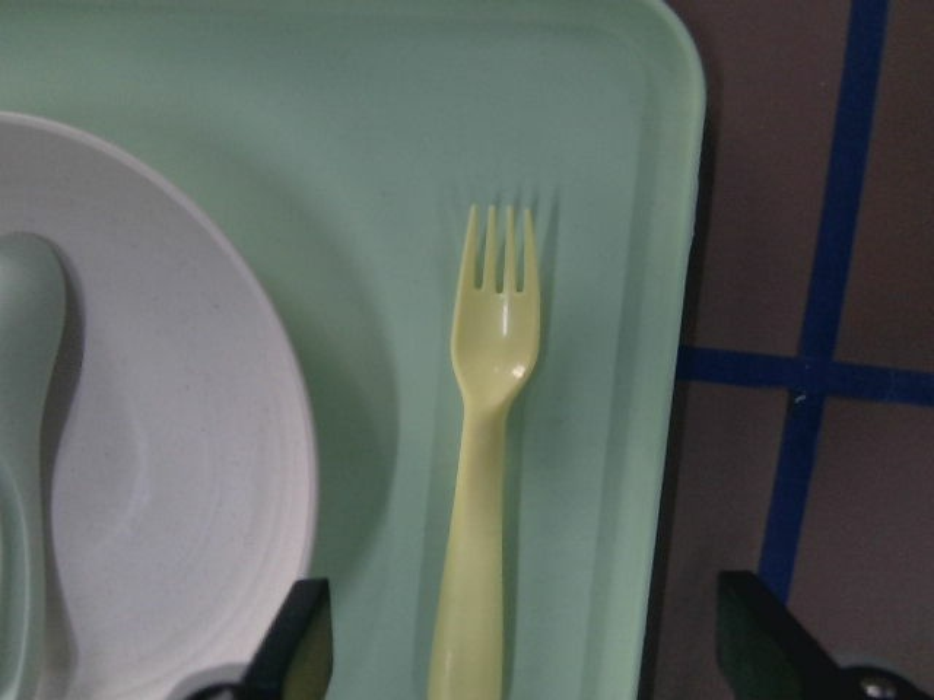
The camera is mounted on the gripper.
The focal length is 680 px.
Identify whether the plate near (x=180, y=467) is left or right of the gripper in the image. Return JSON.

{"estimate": "left"}

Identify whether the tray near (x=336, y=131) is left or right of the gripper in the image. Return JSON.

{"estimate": "left"}

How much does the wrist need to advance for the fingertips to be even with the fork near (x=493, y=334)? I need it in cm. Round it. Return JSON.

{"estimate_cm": 4}

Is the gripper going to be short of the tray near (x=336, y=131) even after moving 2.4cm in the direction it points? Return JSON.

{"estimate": true}

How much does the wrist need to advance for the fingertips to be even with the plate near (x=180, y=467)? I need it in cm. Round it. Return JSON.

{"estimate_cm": 5}

